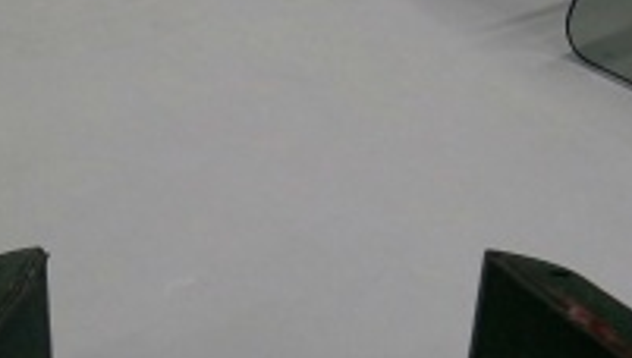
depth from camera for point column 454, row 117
23.9 cm

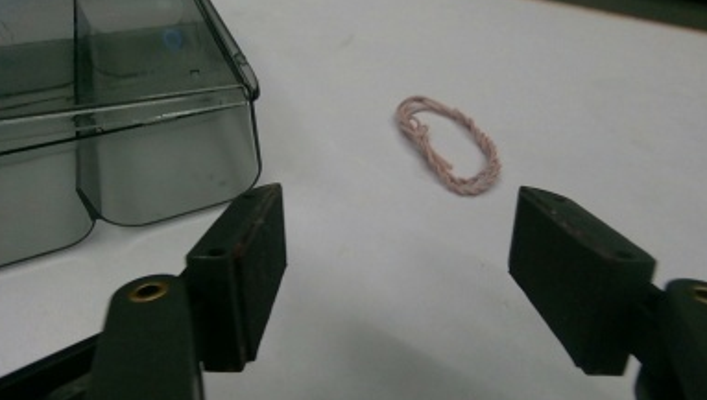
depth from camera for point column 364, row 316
13.0 cm

